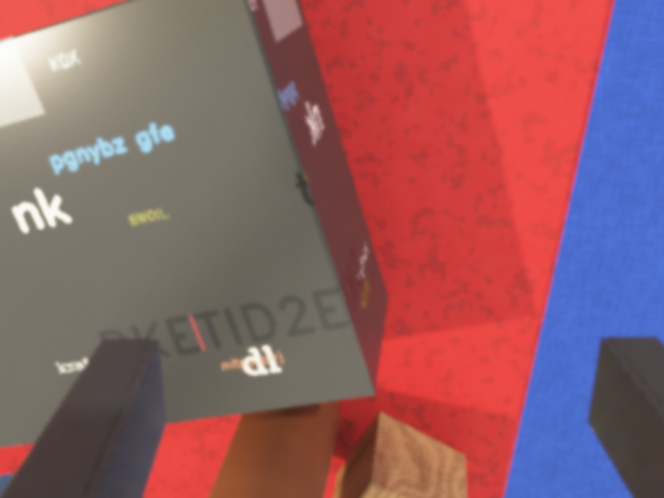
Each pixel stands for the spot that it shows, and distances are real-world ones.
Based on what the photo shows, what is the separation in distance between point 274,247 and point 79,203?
0.159ft

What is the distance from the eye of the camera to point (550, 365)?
3.727 feet

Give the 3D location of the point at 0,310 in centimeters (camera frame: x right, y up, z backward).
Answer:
(-8.8, -1.6, -17.5)

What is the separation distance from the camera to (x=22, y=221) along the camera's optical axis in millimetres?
162

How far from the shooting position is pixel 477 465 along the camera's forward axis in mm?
238

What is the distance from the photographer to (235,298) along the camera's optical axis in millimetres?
163

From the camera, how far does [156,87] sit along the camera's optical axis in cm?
14.2

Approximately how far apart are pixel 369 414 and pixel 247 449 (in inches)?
2.05

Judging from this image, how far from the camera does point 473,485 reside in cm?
24.2

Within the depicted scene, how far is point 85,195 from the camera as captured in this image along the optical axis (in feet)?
0.513

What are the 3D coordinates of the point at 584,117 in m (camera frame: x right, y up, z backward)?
(0.069, 0.037, -0.180)

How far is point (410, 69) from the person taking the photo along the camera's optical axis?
0.593ft

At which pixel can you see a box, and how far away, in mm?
(48, 229), 162 mm
